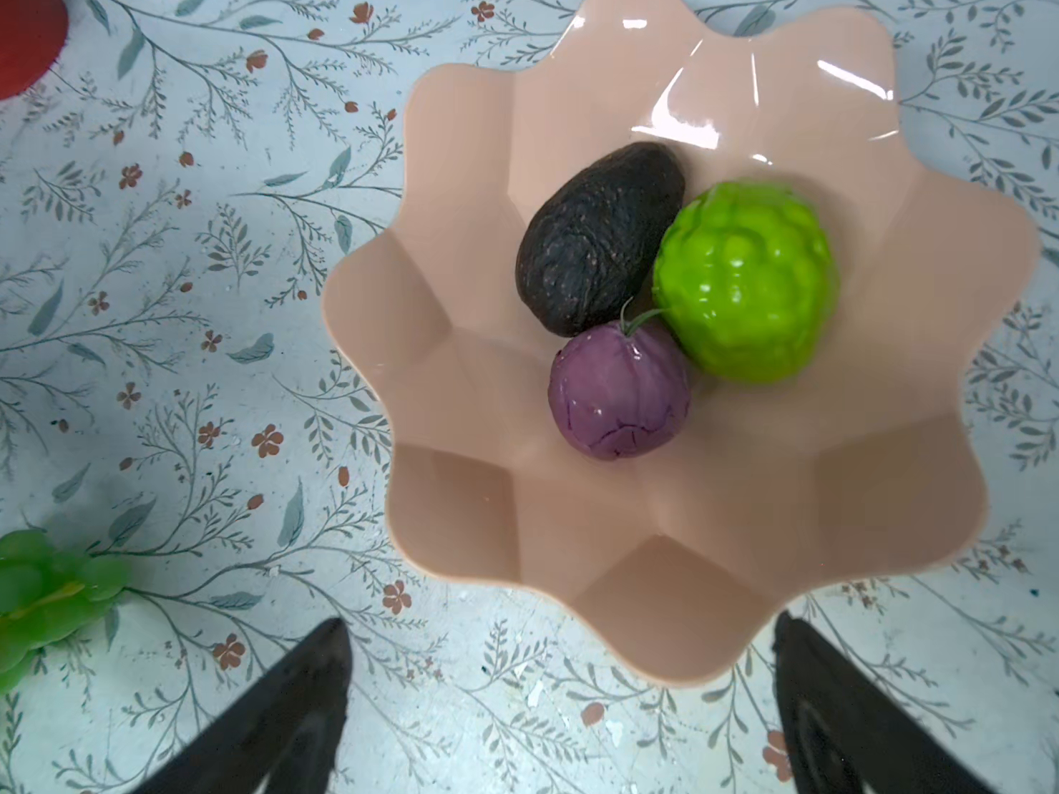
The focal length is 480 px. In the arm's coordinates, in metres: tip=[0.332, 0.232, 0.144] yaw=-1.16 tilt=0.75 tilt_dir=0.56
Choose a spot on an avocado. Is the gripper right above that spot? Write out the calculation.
Avocado: pixel (598, 239)
Spot straight below the gripper: (591, 585)
Offset right in the picture ≈ 0.007 m
Offset up in the picture ≈ 0.123 m
Picture right, in the arm's axes = (cos(yaw), sin(yaw)) = (cos(-1.16), sin(-1.16)) = (0.399, -0.917)
Picture up, in the arm's axes = (-sin(yaw), cos(yaw)) = (0.917, 0.399)
Move = offset right × picture right + offset up × picture up = 0.007 × (0.399, -0.917) + 0.123 × (0.917, 0.399) = (0.116, 0.043) m
New position = tip + move = (0.332, 0.232) + (0.116, 0.043) = (0.448, 0.275) m
Length of the move = √(0.116² + 0.043²) = 0.124 m
Lined up (within 0.02 m)? 0.124 ≥ 0.02, so no
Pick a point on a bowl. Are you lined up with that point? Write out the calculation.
Bowl: pixel (469, 369)
Spot straight below the gripper: (591, 585)
Offset right in the picture ≈ -0.055 m
Offset up in the picture ≈ 0.083 m
Picture right, in the arm's axes = (cos(yaw), sin(yaw)) = (cos(-1.16), sin(-1.16)) = (0.399, -0.917)
Picture up, in the arm's axes = (-sin(yaw), cos(yaw)) = (0.917, 0.399)
Move = offset right × picture right + offset up × picture up = -0.055 × (0.399, -0.917) + 0.083 × (0.917, 0.399) = (0.054, 0.084) m
New position = tip + move = (0.332, 0.232) + (0.054, 0.084) = (0.386, 0.316) m
Length of the move = √(0.054² + 0.084²) = 0.100 m
Lined up (within 0.02 m)? 0.100 ≥ 0.02, so no
